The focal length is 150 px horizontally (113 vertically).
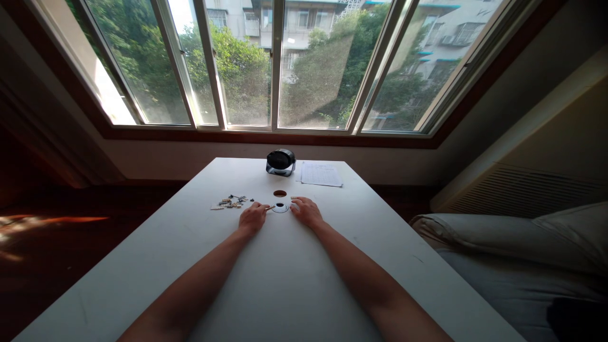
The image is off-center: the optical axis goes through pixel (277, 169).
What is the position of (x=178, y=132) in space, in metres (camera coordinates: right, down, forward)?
(-0.974, -0.487, 1.452)

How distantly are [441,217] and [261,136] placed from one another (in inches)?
60.80

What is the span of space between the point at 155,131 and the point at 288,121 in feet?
4.296

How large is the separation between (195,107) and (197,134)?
0.310 meters

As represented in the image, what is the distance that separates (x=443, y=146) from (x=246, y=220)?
7.524 ft

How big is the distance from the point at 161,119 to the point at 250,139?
2.883 ft

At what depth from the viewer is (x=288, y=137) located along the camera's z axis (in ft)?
4.964

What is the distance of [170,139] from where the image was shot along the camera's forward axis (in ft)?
5.040

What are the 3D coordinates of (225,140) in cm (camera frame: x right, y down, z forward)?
(-51.5, -38.6, 145.0)

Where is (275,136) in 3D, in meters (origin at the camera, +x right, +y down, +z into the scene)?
(-0.017, -0.447, 1.501)

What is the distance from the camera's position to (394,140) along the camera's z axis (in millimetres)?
1620

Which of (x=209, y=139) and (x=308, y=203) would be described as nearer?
(x=308, y=203)

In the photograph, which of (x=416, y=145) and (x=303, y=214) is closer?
(x=303, y=214)

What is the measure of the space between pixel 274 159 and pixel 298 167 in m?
0.210

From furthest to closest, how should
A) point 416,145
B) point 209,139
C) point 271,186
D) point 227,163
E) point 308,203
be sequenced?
point 416,145 > point 209,139 > point 227,163 > point 271,186 > point 308,203

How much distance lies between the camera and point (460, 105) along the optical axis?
126.3 centimetres

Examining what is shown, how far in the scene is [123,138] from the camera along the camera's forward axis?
1.561 m

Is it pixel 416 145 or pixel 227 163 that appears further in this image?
pixel 416 145

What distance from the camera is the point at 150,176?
1.966 meters

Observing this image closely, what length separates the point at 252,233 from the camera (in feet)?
1.430

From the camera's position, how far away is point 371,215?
0.565m

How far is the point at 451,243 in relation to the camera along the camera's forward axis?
2.795ft

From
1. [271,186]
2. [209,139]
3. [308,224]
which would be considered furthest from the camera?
[209,139]
